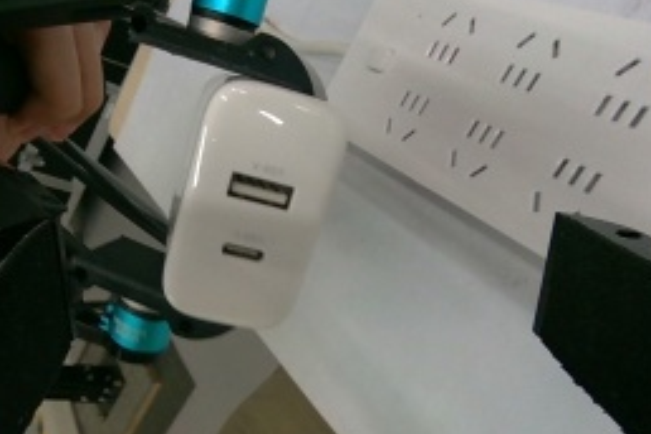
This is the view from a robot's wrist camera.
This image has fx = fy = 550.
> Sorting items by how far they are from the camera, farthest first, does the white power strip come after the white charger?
no
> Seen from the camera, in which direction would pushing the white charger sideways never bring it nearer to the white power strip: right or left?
left
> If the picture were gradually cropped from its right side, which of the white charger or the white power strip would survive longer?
the white charger
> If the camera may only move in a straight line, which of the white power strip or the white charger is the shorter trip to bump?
the white charger
